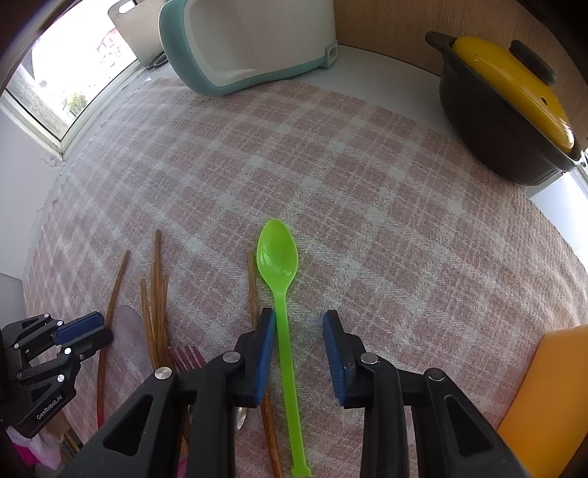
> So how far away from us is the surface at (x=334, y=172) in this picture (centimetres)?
Its depth is about 15.0 cm.
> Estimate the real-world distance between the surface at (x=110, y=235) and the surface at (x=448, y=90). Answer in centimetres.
It comes to 34.6 cm.
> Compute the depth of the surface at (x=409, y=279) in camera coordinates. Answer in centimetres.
12.5 cm or so.
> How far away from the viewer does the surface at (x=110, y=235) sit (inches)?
6.6 in, roughly.
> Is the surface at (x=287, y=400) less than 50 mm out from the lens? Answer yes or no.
No.
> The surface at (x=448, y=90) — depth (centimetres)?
The surface at (x=448, y=90) sits about 12.6 cm away.
